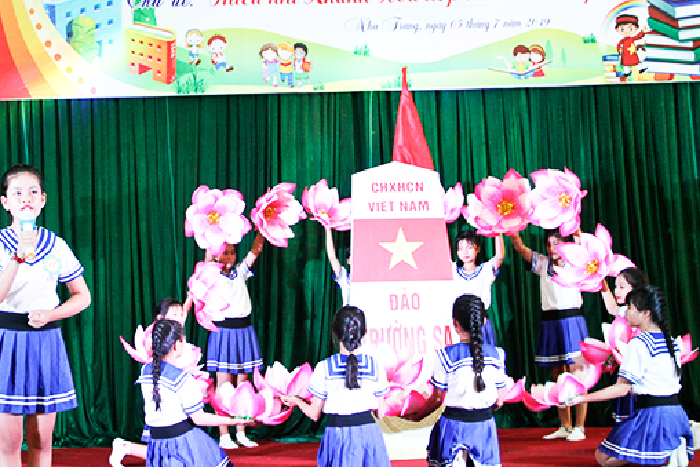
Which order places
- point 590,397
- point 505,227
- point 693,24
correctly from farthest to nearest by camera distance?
point 693,24, point 505,227, point 590,397

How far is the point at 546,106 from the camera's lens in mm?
5597

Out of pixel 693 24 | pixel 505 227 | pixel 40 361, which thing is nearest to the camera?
pixel 40 361

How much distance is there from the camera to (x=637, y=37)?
542cm

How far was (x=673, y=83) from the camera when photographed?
5.65 meters

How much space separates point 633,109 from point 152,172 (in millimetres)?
3100

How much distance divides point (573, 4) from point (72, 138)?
321 centimetres

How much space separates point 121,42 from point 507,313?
2.91 m

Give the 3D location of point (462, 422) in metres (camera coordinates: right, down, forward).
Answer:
(0.48, 0.81, 3.70)

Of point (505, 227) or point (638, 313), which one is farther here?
point (505, 227)

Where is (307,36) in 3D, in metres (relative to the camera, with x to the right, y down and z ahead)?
(-0.26, -1.20, 5.21)

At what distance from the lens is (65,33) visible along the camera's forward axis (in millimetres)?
5053

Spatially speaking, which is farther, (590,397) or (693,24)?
(693,24)

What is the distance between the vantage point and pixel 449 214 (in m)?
4.64

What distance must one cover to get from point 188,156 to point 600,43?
2.65m

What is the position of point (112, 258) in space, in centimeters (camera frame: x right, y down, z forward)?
(-146, 15, 520)

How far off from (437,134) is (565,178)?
121 centimetres

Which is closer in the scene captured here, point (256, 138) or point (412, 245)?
point (412, 245)

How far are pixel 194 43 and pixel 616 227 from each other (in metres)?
2.88

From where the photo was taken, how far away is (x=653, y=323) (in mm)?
3814

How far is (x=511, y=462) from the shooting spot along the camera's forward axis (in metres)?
4.17

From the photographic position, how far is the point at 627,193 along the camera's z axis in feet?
18.4

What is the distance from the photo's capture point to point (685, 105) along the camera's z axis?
5.67 m
